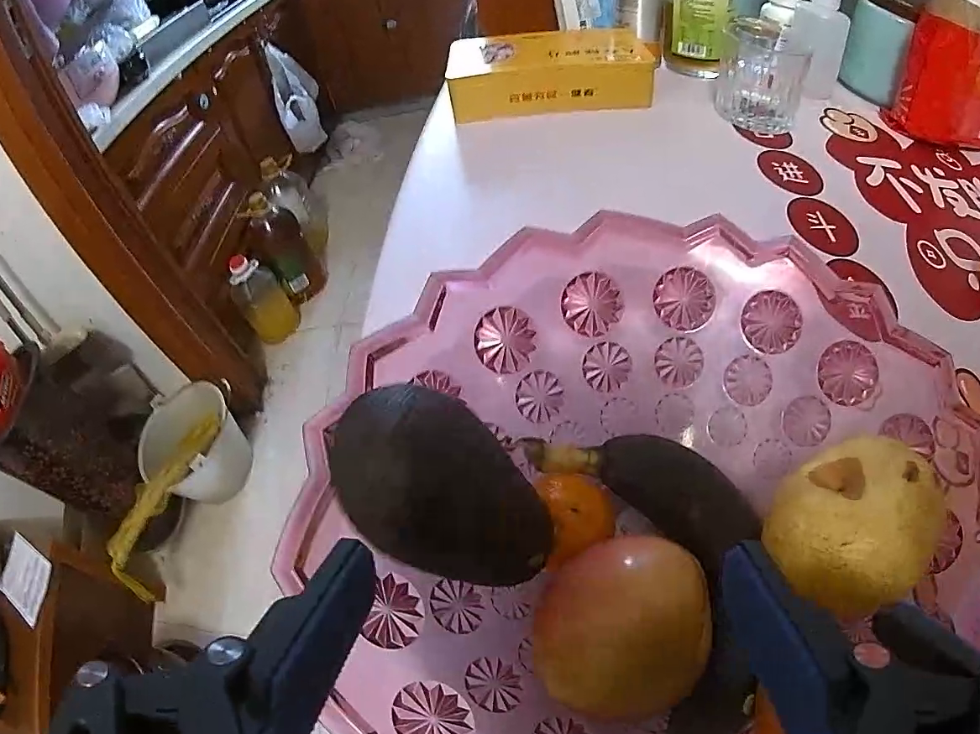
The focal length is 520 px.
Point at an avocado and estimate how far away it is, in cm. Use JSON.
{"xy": [427, 484], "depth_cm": 13.7}
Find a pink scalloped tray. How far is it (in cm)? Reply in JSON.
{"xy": [715, 340], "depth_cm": 22.7}
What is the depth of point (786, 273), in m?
0.208
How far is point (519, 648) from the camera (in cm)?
18.5
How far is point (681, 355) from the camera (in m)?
0.232
